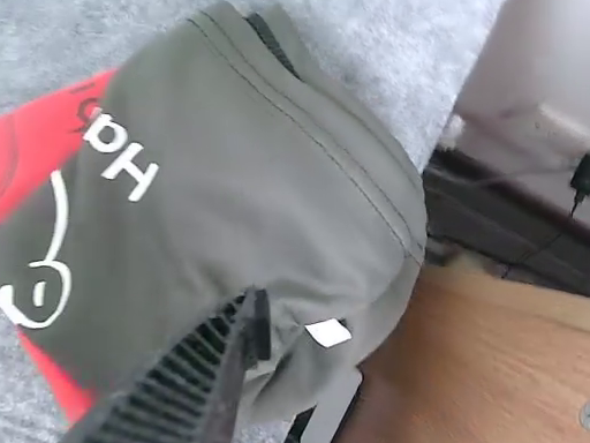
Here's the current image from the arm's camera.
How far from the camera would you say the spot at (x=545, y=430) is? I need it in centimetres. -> Roughly 27.3 cm.
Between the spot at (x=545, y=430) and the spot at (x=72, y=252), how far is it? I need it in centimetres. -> Roughly 25.2 cm.
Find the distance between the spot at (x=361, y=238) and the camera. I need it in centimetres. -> Roughly 22.1 cm.
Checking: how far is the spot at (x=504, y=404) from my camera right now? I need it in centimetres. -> Roughly 30.6 cm.
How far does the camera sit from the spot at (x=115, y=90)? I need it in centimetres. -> Roughly 22.4 cm.
